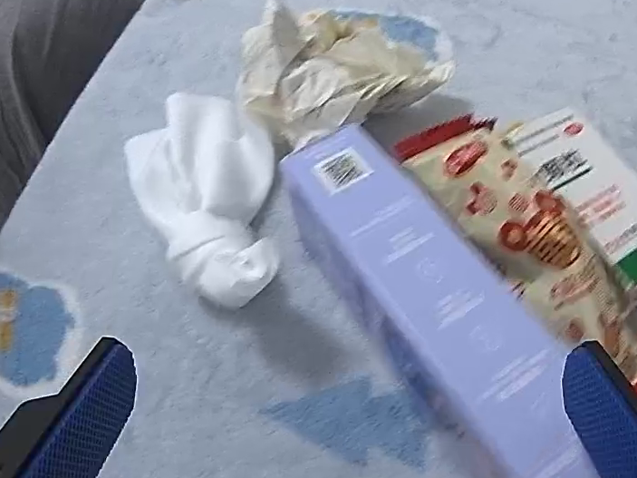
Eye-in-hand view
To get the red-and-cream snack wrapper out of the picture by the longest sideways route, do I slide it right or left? Left
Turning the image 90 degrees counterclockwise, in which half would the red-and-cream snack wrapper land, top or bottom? Top
